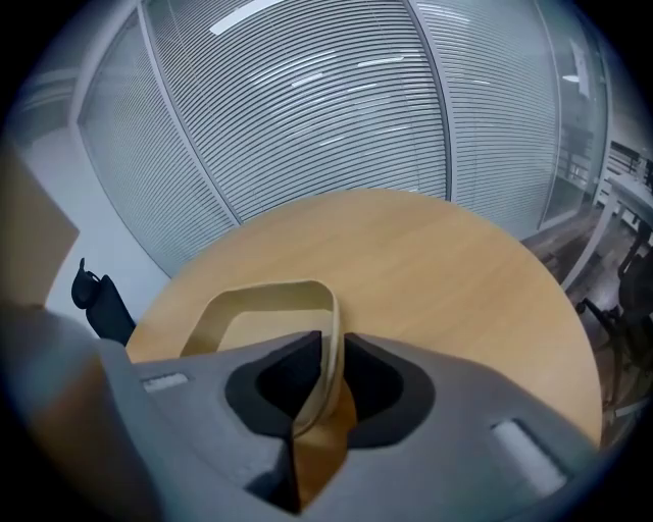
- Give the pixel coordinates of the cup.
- I'd need a view that shows the cup, and this one doesn't.
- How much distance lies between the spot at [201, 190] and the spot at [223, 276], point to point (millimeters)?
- about 695mm
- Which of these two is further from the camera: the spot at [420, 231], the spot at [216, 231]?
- the spot at [216, 231]
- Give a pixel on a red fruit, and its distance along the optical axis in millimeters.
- The camera can't see the red fruit from here.
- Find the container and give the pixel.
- [259, 297]
